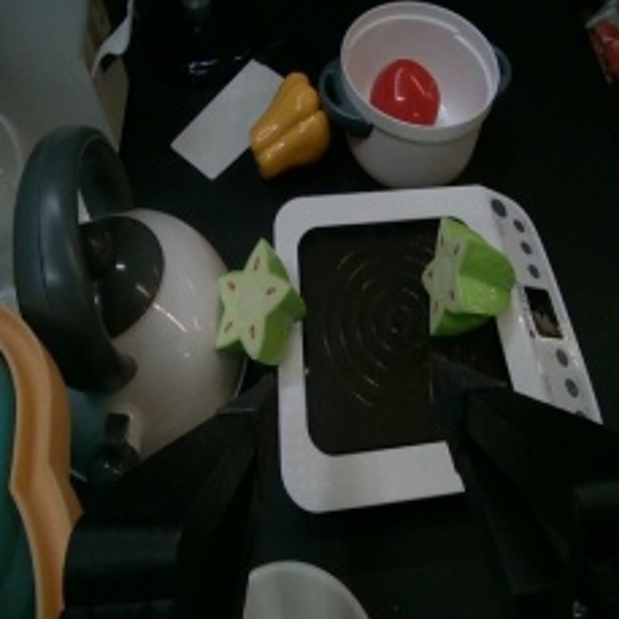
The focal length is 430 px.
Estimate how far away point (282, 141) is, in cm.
31.1
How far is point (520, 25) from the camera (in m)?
0.426
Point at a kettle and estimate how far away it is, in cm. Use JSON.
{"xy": [109, 268], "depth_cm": 19.8}
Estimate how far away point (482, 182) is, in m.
0.340
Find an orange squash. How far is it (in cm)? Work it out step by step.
Location: (293, 128)
Opposite edges: (249, 139), (322, 109)
Size in pixels = √((322 - 249)² + (139 - 109)²) = 79 px
Actual size ≈ 5.6 cm
Depth = focal length × actual size / size in pixels = 430 × 5.6 / 79 = 30.5 cm
